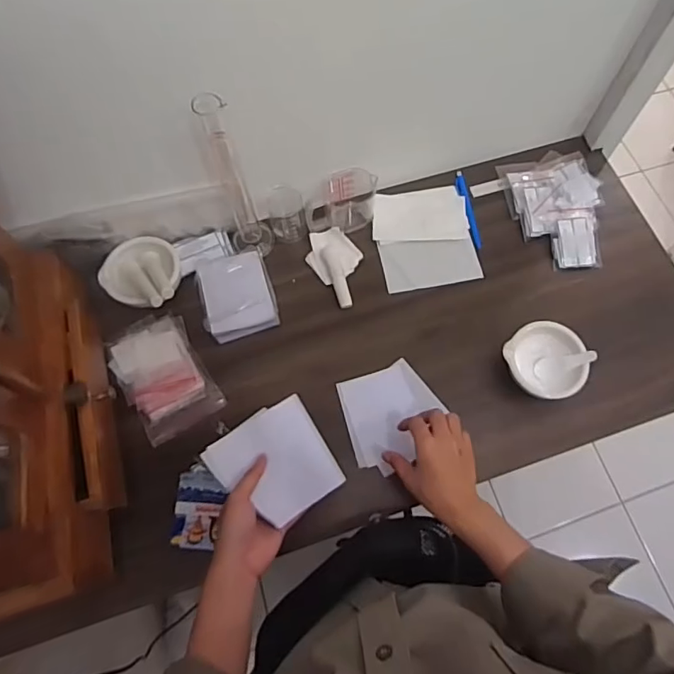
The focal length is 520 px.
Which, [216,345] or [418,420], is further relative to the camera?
[216,345]

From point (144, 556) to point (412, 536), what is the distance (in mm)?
318

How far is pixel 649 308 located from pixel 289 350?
20.27 inches

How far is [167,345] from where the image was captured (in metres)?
0.708

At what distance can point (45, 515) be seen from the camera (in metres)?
0.535

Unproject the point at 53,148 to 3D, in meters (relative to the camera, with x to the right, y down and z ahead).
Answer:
(-0.312, -0.211, 0.587)

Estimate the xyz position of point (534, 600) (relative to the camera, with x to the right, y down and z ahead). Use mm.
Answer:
(172, 226, 456)

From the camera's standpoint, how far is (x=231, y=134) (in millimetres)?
700

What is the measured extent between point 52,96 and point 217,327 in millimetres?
316

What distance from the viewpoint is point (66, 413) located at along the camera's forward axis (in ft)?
1.912

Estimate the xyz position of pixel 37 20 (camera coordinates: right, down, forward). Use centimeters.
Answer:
(-29.7, -31.7, 51.9)

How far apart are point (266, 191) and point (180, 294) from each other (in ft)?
0.616

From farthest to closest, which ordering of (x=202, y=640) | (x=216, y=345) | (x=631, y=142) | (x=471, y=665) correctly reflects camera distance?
1. (x=631, y=142)
2. (x=216, y=345)
3. (x=202, y=640)
4. (x=471, y=665)

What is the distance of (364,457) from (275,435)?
0.426 ft

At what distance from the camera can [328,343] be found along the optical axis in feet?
2.351

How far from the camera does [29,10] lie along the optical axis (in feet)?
1.675

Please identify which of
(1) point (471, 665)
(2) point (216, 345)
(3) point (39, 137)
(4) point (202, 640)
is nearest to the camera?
(1) point (471, 665)

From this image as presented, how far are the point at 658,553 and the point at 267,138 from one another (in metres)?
1.449

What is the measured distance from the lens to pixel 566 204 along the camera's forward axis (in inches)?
29.56

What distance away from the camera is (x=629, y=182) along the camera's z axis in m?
1.747

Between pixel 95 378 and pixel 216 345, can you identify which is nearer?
pixel 95 378

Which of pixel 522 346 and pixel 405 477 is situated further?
pixel 522 346

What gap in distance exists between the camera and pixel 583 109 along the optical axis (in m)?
0.763
